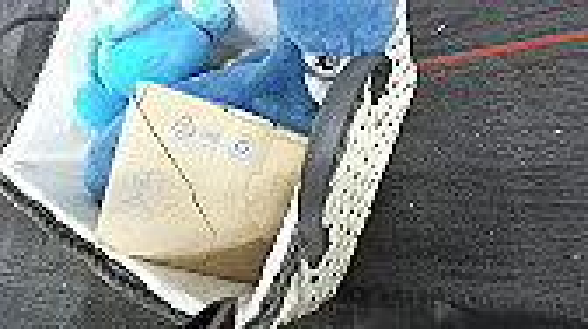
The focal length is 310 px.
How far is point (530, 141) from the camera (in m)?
0.289
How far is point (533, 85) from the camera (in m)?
0.297
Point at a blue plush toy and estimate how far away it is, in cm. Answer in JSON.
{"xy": [330, 29], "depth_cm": 17.5}
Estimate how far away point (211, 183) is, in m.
0.233
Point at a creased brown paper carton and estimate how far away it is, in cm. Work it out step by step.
Pixel: (204, 176)
Endpoints: (179, 262), (223, 107)
Apparent size = √((223 − 179)² + (262 − 107)²) = 161 px
Physical size ≈ 12.9 cm
Depth = focal length × physical size ÷ apparent size = 310 × 12.9 ÷ 161 = 24.8 cm
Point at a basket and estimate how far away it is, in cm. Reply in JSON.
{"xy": [355, 155], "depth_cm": 22.4}
